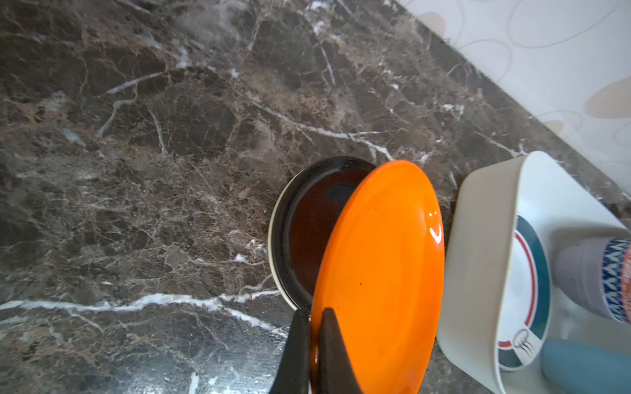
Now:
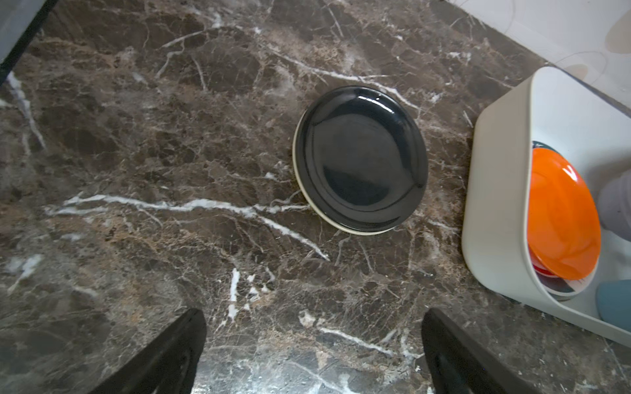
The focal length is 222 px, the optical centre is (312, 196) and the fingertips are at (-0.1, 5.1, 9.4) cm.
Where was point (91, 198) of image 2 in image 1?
[3, 306]
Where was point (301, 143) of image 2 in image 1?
[279, 228]
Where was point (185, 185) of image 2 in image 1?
[134, 278]
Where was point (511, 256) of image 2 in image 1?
[480, 356]
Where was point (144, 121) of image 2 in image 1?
[80, 197]
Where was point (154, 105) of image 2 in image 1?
[94, 175]
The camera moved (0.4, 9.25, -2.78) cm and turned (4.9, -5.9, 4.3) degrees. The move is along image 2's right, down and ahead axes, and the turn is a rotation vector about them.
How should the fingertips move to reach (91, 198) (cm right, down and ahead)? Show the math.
Match in image 1: (3, 306)
Lens distortion: small
Corrected for the turn = (3, 306) rotated by (-4.9, 5.9, -4.3) degrees = (58, 336)
Disparity in y = 336 − 198 = 138 px
Pixels from centre = 336 − 196 = 140 px
Depth = (focal length × move down − pixels from centre × move ahead) / disparity = (222 × 9.25 − 140 × (-2.78)) / 138 = (2053.5 − (-389.2)) / 138 = 2442.7 / 138 = 17.7 cm
Right of the camera = (x − centre x) × depth / focal length = (91 − 312) × 17.7 / 222 = -17.6 cm
Down from the camera = (y − centre y) × depth / focal length = (198 − 196) × 17.7 / 222 = 0.2 cm
From the fingertips = (right, down, depth) − fingertips = (-17.6, 0.2, 17.7) − (-0.1, 5.1, 9.4) = (-17.5, -4.9, 8.3) cm
Between the fingers? no
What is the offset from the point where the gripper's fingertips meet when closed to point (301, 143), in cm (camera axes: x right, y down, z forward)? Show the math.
Match in image 1: (279, 228)
Lens distortion: small
Corrected for the turn = (279, 228) rotated by (-4.9, 5.9, -4.3) degrees = (305, 249)
Disparity in y = 249 − 143 = 106 px
Pixels from centre = 249 − 196 = 53 px
Depth = (focal length × move down − pixels from centre × move ahead) / disparity = (222 × 9.25 − 53 × (-2.78)) / 106 = (2053.5 − (-147.34)) / 106 = 2200.84 / 106 = 20.8 cm
Right of the camera ≈ -1.0 cm
Down from the camera ≈ -4.7 cm
From the fingertips = (right, down, depth) − fingertips = (-1.0, -4.7, 20.8) − (-0.1, 5.1, 9.4) = (-0.9, -9.8, 11.4) cm
Between the fingers? no
